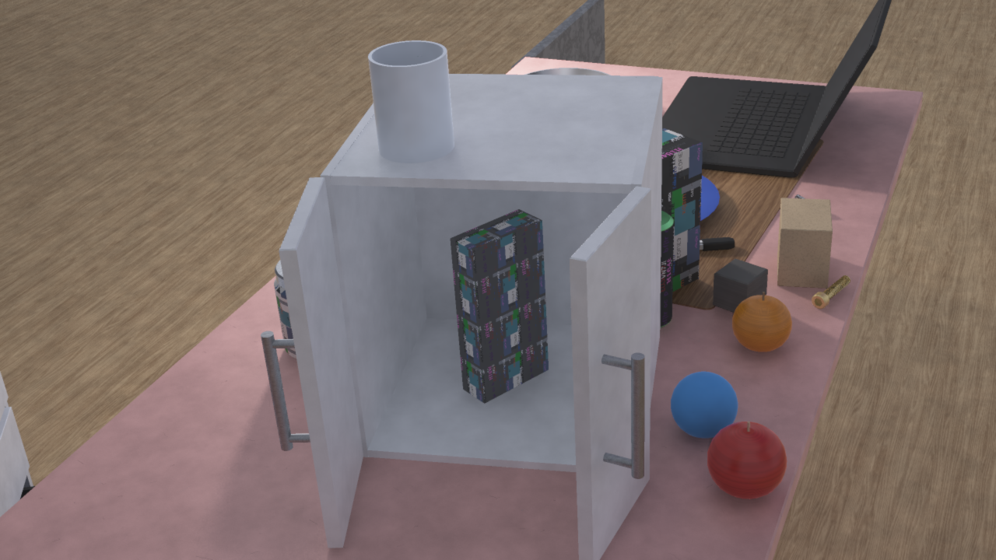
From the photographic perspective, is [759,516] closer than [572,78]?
Yes

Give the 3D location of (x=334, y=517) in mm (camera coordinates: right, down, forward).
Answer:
(-147, 214, 1095)

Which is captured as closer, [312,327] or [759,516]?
[312,327]

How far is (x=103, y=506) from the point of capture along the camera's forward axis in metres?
1.187

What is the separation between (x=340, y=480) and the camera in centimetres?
110.9

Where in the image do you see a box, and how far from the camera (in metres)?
[804,243], 1.445 metres

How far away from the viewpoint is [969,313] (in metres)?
2.911

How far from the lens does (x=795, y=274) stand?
146.7 cm

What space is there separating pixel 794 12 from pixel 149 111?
257.9 centimetres

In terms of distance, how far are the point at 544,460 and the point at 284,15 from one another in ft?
14.634

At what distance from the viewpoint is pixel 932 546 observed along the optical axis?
87.84 inches

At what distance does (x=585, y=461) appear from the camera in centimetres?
101.3

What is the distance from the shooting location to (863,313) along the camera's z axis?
2938 mm

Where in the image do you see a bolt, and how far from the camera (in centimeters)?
(829, 292), 143.3 centimeters

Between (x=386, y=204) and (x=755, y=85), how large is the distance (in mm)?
971

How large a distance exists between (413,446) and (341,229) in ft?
0.820

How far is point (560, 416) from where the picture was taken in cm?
125.9

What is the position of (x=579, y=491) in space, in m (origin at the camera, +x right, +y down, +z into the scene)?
(0.069, 0.179, 1.033)

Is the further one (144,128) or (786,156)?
(144,128)
